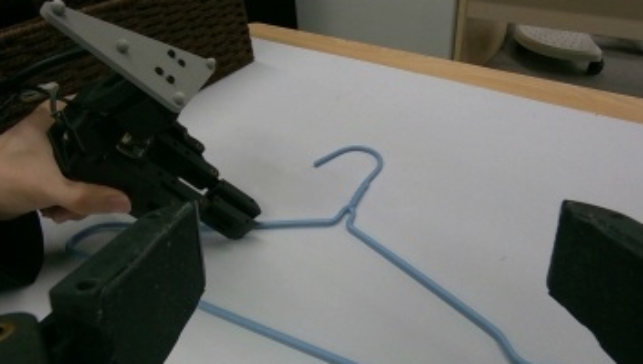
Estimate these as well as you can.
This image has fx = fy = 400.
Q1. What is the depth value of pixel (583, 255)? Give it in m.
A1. Roughly 0.080 m.

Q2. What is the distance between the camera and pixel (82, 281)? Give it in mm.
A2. It's about 62 mm away.

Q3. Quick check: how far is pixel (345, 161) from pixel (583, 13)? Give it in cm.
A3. They're about 123.1 cm apart.

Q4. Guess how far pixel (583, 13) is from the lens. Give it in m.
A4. Around 1.176 m.

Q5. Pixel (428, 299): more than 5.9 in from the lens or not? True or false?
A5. True

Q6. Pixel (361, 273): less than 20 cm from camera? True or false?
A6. False

